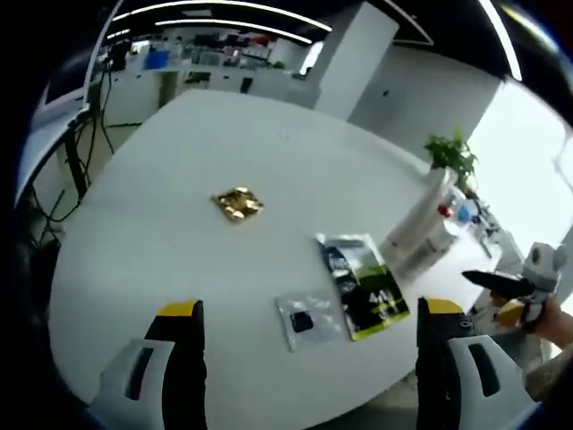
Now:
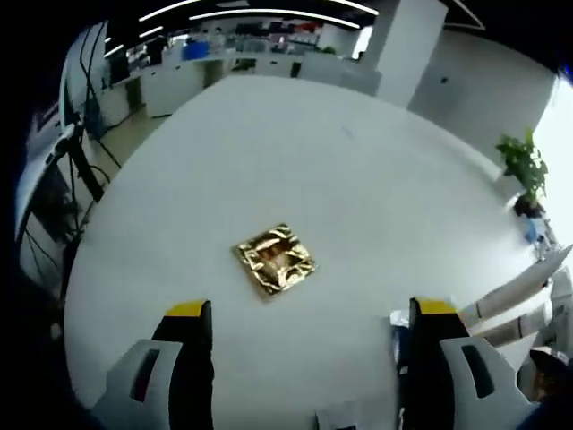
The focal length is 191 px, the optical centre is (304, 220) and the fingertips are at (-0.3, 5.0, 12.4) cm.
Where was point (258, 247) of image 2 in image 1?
[227, 196]
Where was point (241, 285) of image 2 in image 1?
[218, 216]
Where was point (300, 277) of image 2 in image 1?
[256, 211]
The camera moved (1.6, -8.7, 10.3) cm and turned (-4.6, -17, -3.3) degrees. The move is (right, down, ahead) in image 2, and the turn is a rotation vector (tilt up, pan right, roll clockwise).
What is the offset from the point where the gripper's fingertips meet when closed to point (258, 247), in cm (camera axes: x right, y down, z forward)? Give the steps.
Match in image 1: (227, 196)
Lens distortion: small
Without the rotation = (227, 196) rotated by (4.6, 17, 3.3) degrees = (289, 180)
Parallax in y = 180 - 247 = -67 px
Pixels from centre = 180 - 220 = -40 px
Depth = (focal length * move down - pixels from centre * move ahead) / parallax = (191 * (-8.7) - (-40) * 10.3) / (-67) = (-1661.7 - (-412)) / (-67) = -1249.7 / (-67) = 18.7 cm
Right of the camera ≈ -4.6 cm
Down from the camera ≈ 2.8 cm
From the fingertips = (right, down, depth) - fingertips = (-4.6, 2.8, 18.7) - (-0.3, 5.0, 12.4) = (-4.3, -2.2, 6.3) cm
Between the fingers? no
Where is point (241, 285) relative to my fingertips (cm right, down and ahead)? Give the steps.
Match in image 1: (218, 216)
Lens distortion: small
Without the rotation = (218, 216) rotated by (4.6, 17, 3.3) degrees = (280, 198)
Parallax in y = 198 - 285 = -87 px
Pixels from centre = 198 - 220 = -22 px
Depth = (focal length * move down - pixels from centre * move ahead) / parallax = (191 * (-8.7) - (-22) * 10.3) / (-87) = (-1661.7 - (-226.6)) / (-87) = -1435.1 / (-87) = 16.5 cm
Right of the camera ≈ -5.9 cm
Down from the camera ≈ 6.1 cm
From the fingertips = (right, down, depth) - fingertips = (-5.9, 6.1, 16.5) - (-0.3, 5.0, 12.4) = (-5.6, 1.1, 4.1) cm
Between the fingers? no
